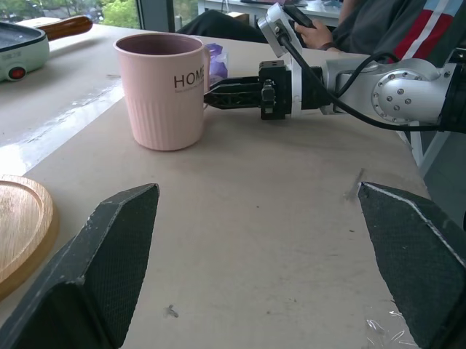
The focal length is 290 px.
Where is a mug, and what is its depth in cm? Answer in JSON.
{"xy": [164, 65], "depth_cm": 23.4}
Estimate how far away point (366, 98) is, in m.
0.30
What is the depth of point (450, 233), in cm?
6.3
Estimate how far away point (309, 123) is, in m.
0.35
